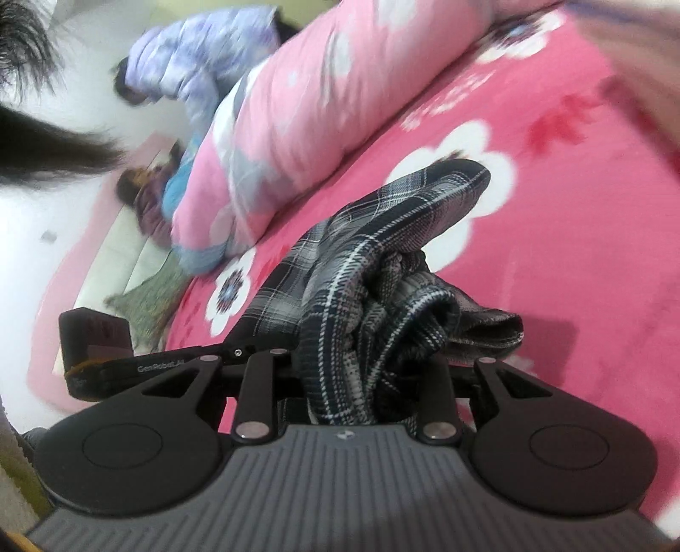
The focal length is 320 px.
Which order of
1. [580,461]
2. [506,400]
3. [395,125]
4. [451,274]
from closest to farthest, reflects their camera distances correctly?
[580,461], [506,400], [451,274], [395,125]

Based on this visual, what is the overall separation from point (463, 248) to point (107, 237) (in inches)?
58.26

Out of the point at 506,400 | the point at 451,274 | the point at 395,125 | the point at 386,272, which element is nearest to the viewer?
the point at 506,400

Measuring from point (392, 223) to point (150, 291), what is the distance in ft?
3.941

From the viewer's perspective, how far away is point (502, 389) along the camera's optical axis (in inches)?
2.81

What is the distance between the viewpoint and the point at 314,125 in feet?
1.707

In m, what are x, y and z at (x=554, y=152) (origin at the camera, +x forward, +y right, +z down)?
(0.288, 0.238, -0.140)

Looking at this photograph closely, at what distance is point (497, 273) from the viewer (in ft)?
0.970

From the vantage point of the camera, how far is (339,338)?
0.082 meters

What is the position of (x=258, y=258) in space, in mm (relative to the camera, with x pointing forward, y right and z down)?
(762, -214, -40)

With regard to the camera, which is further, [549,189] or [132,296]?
[132,296]

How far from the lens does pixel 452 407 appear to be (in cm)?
6.7

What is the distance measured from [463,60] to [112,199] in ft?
5.086

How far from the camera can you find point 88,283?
3.491 ft

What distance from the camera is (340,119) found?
0.516 meters

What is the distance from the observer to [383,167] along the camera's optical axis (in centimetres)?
52.4

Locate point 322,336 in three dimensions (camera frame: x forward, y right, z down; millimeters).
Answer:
(81, -6, 16)

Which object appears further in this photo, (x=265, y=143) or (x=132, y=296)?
(x=132, y=296)

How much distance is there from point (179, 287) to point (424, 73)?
1.021 metres

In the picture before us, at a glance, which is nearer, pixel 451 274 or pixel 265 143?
pixel 451 274

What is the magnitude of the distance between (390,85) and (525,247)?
1.215ft

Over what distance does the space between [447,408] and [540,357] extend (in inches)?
8.55

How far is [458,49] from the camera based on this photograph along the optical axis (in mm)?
457
